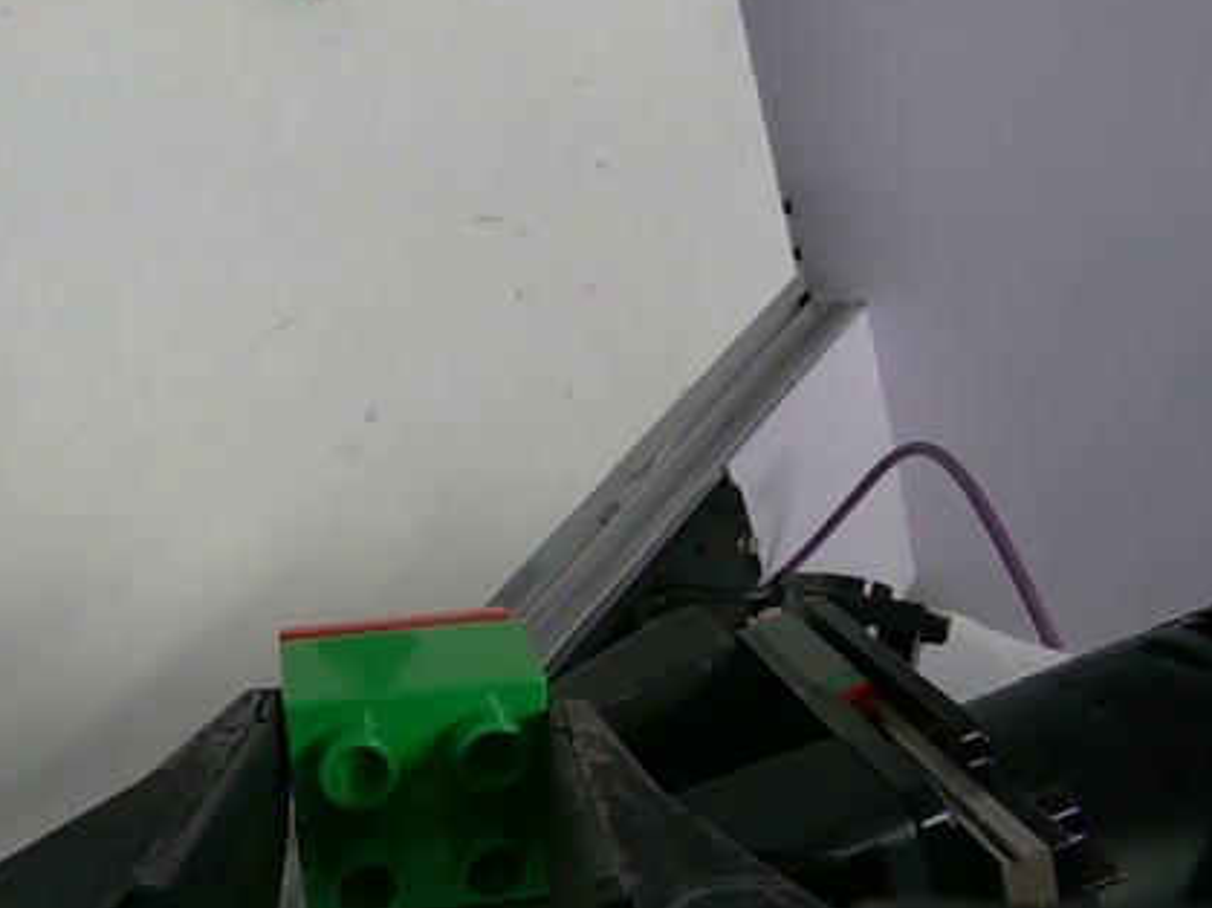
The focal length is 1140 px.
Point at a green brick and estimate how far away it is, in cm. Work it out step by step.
Location: (417, 721)
Edges: (408, 628), (435, 907)
Apparent span = sqrt((435 - 408)^2 + (907 - 628)^2) = 280 px
Physical span ≈ 3.6 cm
Depth = focal length * physical span / apparent span = 1140 * 3.6 / 280 = 14.7 cm
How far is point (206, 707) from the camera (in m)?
0.40
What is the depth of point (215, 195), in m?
0.38
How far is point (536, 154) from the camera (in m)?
0.49
